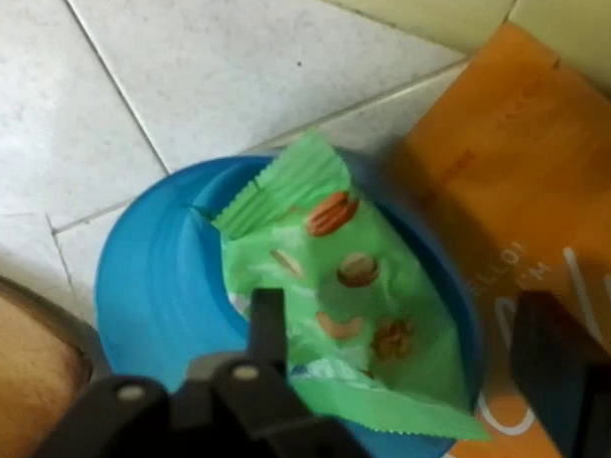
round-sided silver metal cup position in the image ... Not found
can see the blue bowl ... Y
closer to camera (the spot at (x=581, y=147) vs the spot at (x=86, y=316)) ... The spot at (x=581, y=147)
